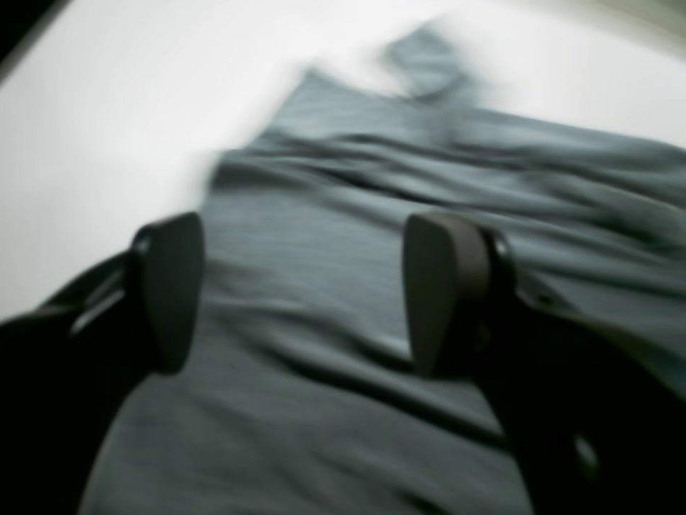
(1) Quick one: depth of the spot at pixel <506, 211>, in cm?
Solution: 33.5 centimetres
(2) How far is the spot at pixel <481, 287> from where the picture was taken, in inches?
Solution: 3.0 inches
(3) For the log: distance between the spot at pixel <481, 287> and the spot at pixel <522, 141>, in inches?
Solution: 13.2 inches
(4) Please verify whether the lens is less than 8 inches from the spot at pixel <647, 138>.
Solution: No
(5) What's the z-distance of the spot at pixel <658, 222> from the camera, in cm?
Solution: 36.1 centimetres
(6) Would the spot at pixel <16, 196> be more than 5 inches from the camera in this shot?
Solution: Yes
